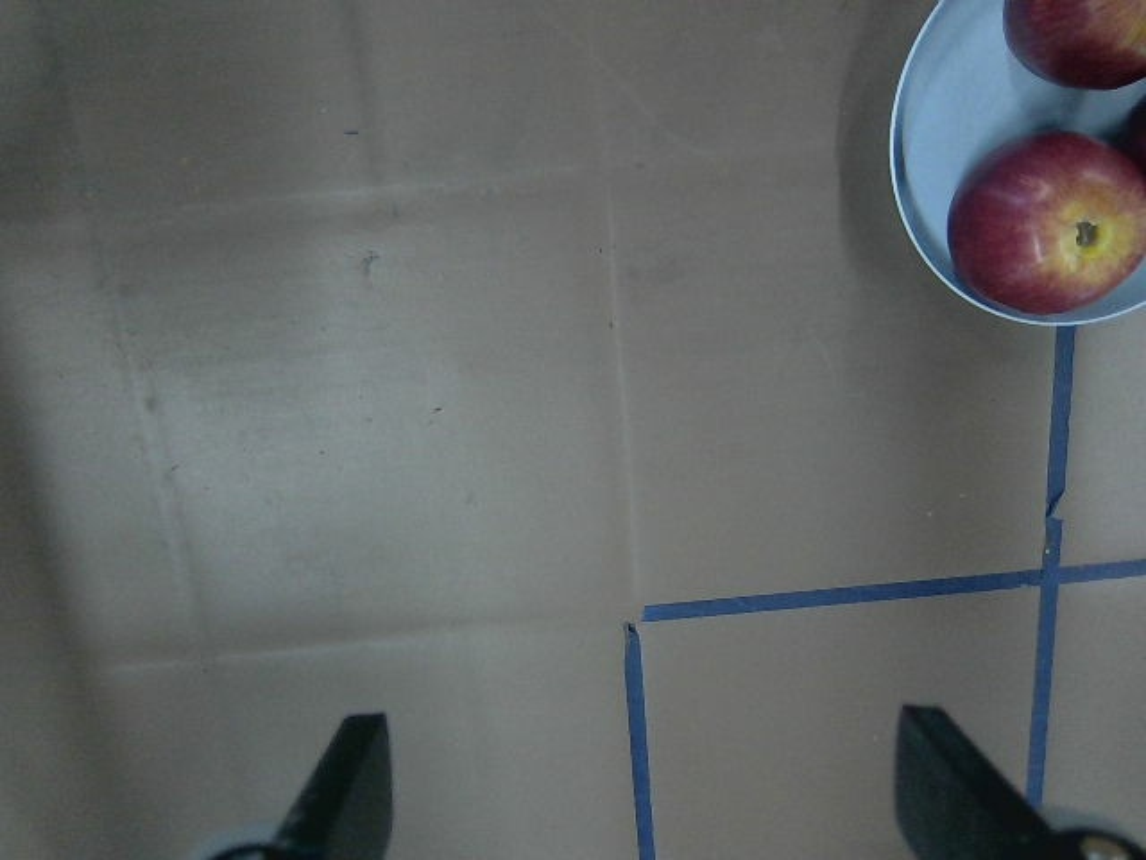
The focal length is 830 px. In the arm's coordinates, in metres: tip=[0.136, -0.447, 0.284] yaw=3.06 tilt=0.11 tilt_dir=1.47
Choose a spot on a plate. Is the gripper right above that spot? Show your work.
Plate: at (969, 97)
Where the gripper would land: (602, 431)
Offset right in the picture ≈ 0.176 m
Offset up in the picture ≈ 0.163 m
Picture right, in the arm's axes = (cos(yaw), sin(yaw)) = (cos(3.06), sin(3.06)) = (-0.997, 0.082)
Picture up, in the arm's axes = (-sin(yaw), cos(yaw)) = (-0.082, -0.997)
Move = offset right × picture right + offset up × picture up = 0.176 × (-0.997, 0.082) + 0.163 × (-0.082, -0.997) = (-0.189, -0.148) m
Goal = tip + move = (0.136, -0.447) + (-0.189, -0.148) = (-0.053, -0.595) m
Length of the move = √((-0.189)² + (-0.148)²) = 0.240 m
Lined up (within 0.02 m)? 0.240 ≥ 0.02, so no
